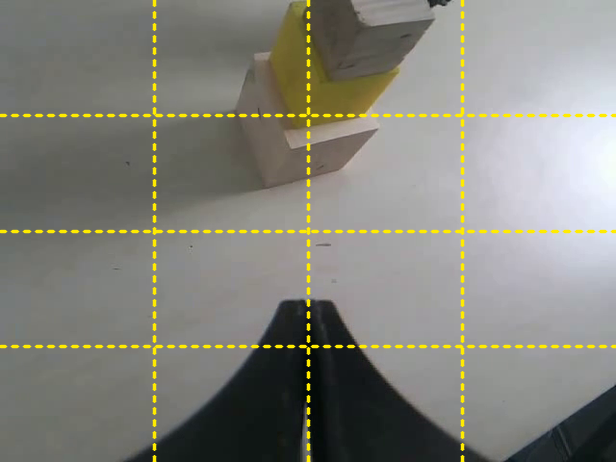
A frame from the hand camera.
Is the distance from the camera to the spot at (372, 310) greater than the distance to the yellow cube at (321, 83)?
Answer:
yes
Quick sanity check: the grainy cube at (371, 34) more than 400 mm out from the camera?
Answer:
no
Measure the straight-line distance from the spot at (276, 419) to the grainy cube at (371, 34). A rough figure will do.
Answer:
~231 mm
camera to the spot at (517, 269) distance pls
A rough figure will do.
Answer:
~458 mm
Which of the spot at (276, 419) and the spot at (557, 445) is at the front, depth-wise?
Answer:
the spot at (276, 419)
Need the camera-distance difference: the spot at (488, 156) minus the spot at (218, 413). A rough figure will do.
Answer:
~428 mm
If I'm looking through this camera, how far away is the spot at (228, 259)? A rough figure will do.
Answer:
~378 mm
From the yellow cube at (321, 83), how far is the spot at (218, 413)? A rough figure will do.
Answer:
~250 mm
